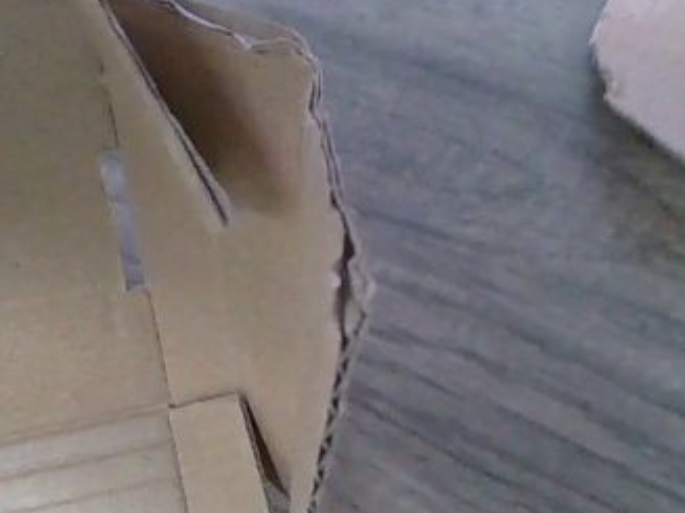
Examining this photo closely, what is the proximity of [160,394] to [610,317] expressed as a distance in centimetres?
10.6

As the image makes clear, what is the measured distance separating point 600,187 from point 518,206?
0.02 meters

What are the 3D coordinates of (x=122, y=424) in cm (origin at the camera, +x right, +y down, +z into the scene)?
(-5.0, 3.8, 17.9)

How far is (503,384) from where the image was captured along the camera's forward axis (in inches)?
7.51

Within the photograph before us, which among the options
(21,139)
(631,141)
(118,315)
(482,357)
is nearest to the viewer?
(21,139)

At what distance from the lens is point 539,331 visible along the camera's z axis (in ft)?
0.64

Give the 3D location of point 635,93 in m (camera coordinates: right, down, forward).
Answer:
(0.071, -0.039, 0.206)

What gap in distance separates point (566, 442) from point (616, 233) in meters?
0.06

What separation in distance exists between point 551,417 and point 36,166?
0.12 metres

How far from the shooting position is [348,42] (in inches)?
9.86

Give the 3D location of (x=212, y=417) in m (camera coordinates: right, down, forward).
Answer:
(-0.028, 0.035, 0.174)

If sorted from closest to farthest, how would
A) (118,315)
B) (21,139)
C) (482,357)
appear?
(21,139) → (118,315) → (482,357)

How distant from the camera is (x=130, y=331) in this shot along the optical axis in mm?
176

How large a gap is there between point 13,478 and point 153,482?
0.03 m

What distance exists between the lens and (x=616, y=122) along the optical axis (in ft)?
0.73

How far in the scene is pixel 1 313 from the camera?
169 mm

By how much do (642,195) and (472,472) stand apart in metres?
0.08

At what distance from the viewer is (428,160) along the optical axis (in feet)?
0.74

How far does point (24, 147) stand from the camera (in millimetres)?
152

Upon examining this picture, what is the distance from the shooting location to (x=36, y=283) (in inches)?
6.59

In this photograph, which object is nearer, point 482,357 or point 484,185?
point 482,357

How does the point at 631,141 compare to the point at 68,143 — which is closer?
the point at 68,143

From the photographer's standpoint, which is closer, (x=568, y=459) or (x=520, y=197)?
(x=568, y=459)
